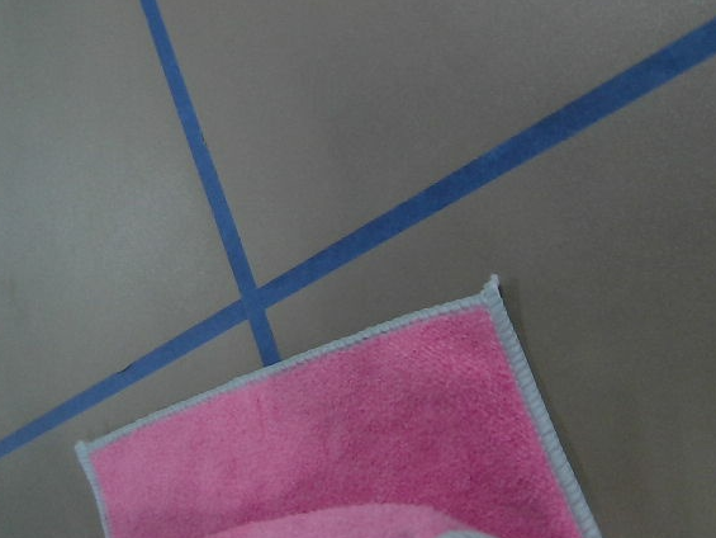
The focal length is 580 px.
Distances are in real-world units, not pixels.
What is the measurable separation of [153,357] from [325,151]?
0.458ft

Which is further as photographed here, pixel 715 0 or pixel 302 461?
pixel 302 461

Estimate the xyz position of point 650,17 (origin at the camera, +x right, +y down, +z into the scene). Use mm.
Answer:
(93, -80, 183)

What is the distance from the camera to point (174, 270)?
294 millimetres

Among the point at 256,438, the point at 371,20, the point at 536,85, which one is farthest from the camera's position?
the point at 256,438

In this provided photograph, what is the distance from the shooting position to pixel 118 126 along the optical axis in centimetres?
32.1

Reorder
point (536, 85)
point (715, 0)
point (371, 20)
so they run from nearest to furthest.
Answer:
1. point (715, 0)
2. point (536, 85)
3. point (371, 20)

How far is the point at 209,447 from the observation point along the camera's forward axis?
0.899ft

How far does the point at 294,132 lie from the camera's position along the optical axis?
256mm

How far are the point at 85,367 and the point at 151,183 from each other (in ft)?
0.365

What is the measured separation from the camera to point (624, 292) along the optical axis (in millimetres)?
184

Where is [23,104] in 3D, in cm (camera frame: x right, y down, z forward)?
(-21.1, -10.3, 37.1)

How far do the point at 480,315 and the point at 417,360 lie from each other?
29mm

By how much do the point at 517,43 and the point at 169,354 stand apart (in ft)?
0.696

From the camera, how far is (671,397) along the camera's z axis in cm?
17.6

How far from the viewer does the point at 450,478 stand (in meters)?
0.210

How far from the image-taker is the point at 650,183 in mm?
181

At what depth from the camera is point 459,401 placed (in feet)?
0.679

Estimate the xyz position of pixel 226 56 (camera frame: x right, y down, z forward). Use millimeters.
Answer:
(-63, -101, 280)

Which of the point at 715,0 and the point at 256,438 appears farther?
the point at 256,438

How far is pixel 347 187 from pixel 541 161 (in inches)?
3.11

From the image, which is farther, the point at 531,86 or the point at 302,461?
the point at 302,461
